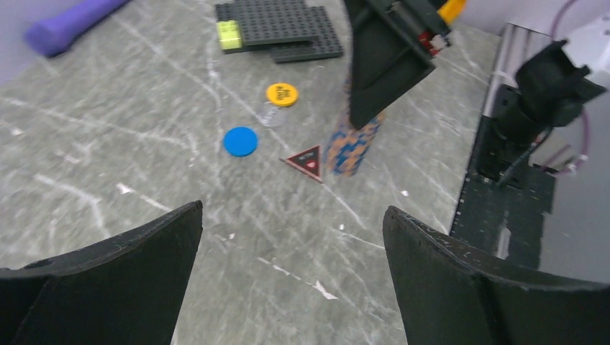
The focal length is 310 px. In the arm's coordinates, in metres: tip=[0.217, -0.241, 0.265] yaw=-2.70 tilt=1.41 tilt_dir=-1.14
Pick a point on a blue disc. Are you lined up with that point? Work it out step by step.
Blue disc: at (240, 141)
Going straight down, the gripper lands at: (288, 295)
Error right in the image ≈ -0.078 m
Error up in the image ≈ 0.210 m
Image right, in the arm's axes = (cos(yaw), sin(yaw)) = (cos(-2.70), sin(-2.70)) = (-0.904, -0.427)
Image up, in the arm's axes = (-sin(yaw), cos(yaw)) = (0.427, -0.904)
Move = error right * image right + error up * image up = -0.078 * (-0.904, -0.427) + 0.210 * (0.427, -0.904) = (0.160, -0.157) m
New position = tip + move = (0.217, -0.241) + (0.160, -0.157) = (0.377, -0.398) m
Length of the move = sqrt(0.160^2 + (-0.157)^2) = 0.224 m
Lined up (within 0.02 m)? 0.224 >= 0.02, so no
